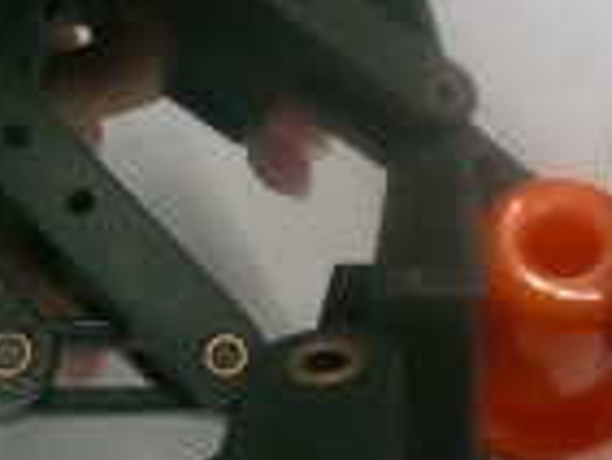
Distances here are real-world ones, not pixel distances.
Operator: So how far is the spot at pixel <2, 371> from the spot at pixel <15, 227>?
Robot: 17 mm
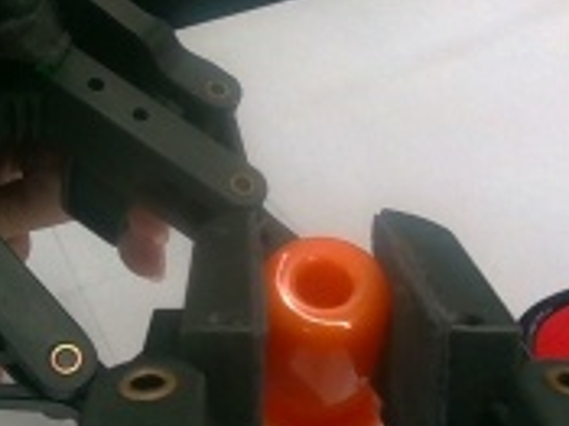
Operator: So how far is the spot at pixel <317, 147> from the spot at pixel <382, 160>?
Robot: 35 mm
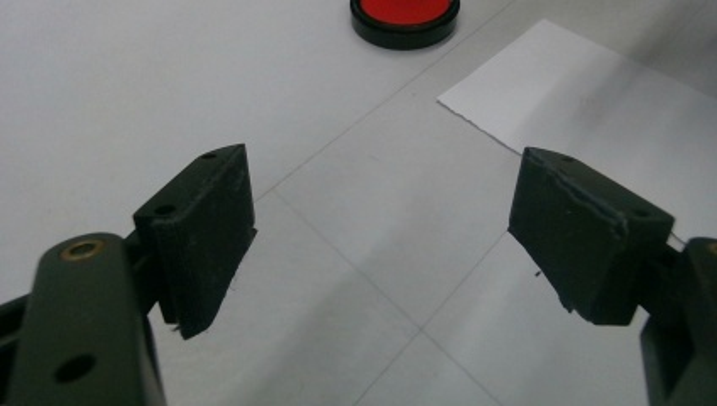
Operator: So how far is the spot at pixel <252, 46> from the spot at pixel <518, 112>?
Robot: 164 mm
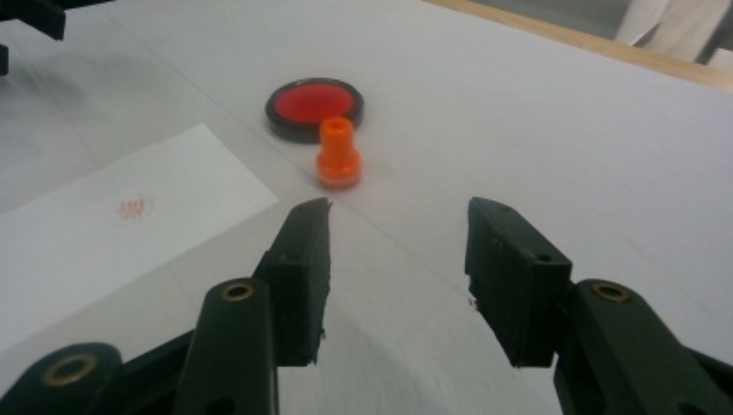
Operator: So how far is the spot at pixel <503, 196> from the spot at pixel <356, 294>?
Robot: 104 mm
